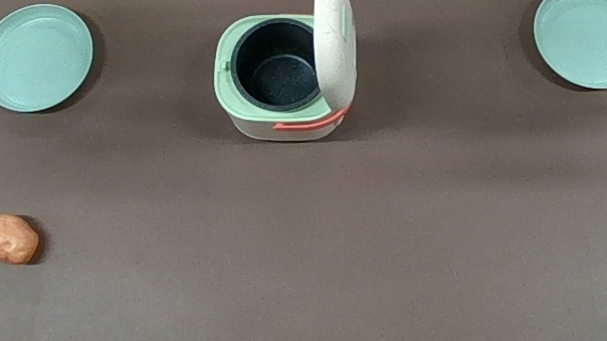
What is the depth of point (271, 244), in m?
1.043
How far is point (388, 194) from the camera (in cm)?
106.2
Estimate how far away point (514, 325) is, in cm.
99.0
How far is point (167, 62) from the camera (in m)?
1.153
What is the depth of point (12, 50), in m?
1.165
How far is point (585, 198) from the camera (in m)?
1.051
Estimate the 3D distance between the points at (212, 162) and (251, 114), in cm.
18.2
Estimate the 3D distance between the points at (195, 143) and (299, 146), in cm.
17.4
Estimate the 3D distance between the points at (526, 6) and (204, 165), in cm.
62.1
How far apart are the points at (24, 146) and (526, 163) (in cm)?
82.8
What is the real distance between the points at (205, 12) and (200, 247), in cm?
40.9
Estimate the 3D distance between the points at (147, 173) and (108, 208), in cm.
8.2
